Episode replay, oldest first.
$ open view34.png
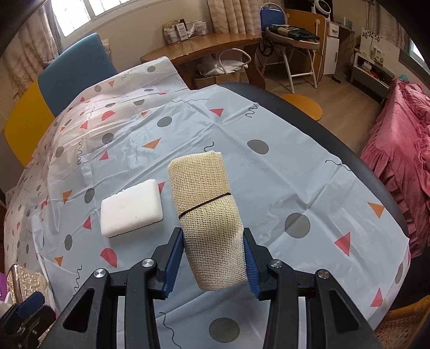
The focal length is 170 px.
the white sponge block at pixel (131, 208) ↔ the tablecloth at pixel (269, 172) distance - 18.0 centimetres
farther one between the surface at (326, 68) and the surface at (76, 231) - The surface at (326, 68)
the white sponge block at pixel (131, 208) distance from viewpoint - 19.2 centimetres
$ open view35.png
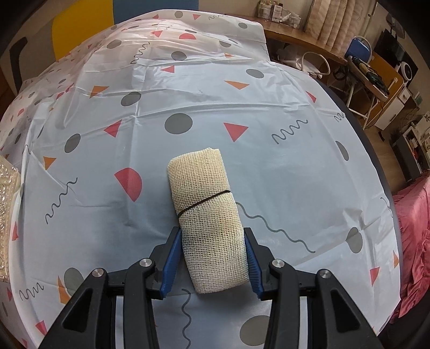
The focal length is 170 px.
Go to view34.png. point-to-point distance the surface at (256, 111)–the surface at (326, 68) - 173.3 centimetres
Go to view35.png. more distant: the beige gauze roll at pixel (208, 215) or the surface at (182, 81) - The surface at (182, 81)
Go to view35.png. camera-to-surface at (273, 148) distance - 16.2 centimetres
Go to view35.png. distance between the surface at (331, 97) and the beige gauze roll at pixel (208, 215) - 33.4 centimetres
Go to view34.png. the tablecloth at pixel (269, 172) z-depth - 19.9 centimetres
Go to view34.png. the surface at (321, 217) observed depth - 15.6 centimetres
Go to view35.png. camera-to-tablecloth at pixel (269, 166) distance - 15.3 centimetres
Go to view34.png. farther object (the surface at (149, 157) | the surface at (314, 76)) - The surface at (314, 76)
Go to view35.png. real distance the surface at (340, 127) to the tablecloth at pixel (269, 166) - 17.1 centimetres
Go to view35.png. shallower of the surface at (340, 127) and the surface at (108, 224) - The surface at (108, 224)
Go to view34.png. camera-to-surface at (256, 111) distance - 26.0 centimetres
